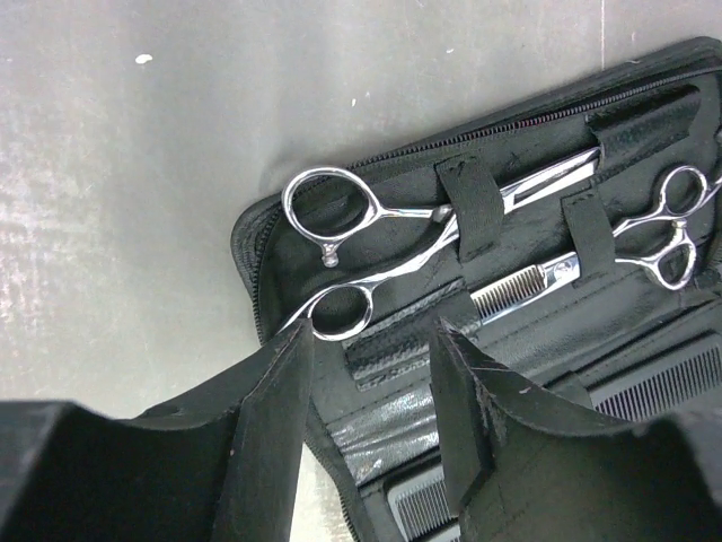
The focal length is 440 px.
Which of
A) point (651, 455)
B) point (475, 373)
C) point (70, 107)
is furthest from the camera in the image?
point (70, 107)

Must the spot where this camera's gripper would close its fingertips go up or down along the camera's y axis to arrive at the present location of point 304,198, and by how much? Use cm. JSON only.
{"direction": "up", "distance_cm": 4.4}

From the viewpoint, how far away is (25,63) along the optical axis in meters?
0.117

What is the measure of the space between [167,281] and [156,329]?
0.017m

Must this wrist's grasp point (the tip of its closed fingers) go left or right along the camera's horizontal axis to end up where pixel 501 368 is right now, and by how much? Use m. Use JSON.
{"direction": "right", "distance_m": 0.029}

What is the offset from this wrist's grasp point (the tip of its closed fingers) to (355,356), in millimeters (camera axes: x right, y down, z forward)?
(-5, 13, 20)

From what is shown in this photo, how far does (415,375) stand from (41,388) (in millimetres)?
133

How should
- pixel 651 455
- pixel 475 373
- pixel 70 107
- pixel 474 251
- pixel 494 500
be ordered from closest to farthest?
pixel 651 455, pixel 494 500, pixel 475 373, pixel 70 107, pixel 474 251

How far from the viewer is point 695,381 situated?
0.218 meters

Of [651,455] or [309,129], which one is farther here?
[309,129]

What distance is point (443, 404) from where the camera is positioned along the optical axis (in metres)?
0.112

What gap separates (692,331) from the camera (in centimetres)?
22.0

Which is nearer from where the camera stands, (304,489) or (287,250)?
(287,250)

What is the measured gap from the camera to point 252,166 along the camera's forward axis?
14.3 cm

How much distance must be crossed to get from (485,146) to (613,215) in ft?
0.244

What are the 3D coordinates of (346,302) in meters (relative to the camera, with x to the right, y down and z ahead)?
(-0.007, 0.011, 0.165)

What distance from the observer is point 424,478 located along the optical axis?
0.622ft

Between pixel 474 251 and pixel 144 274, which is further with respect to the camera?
pixel 474 251

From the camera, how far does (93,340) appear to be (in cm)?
14.3

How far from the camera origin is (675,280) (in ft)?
0.678

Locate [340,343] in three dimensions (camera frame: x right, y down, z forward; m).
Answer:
(-0.010, 0.027, 0.168)

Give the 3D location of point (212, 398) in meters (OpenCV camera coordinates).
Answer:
(-0.029, 0.023, 0.082)

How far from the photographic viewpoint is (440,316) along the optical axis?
0.174 metres

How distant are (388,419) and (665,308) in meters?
0.147

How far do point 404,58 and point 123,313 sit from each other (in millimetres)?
126

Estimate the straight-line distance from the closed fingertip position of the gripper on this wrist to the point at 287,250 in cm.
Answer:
3.9

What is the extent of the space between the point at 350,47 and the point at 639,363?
194 mm
